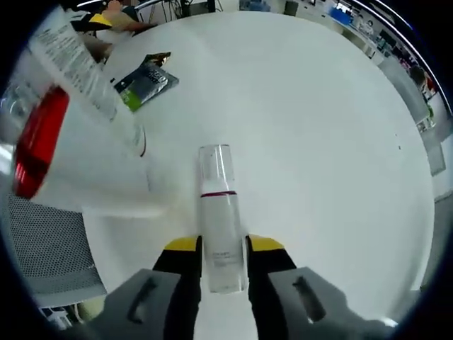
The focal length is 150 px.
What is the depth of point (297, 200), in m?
0.132
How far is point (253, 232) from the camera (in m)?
0.124
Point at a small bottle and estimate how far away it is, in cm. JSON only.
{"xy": [224, 237], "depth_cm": 9.7}
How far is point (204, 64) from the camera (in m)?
0.193
